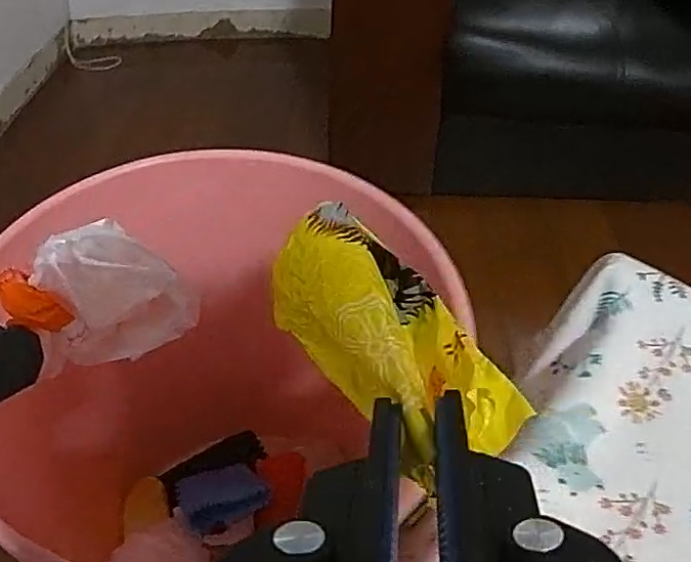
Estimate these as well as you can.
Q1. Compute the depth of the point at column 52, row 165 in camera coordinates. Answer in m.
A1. 1.227 m

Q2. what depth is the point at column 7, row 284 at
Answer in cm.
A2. 18.2 cm

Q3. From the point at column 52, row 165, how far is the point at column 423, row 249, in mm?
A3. 1186 mm

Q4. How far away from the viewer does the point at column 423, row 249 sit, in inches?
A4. 10.6 in

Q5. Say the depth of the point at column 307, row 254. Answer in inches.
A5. 6.6 in

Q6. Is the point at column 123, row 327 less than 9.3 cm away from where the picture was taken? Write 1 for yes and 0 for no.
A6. 0

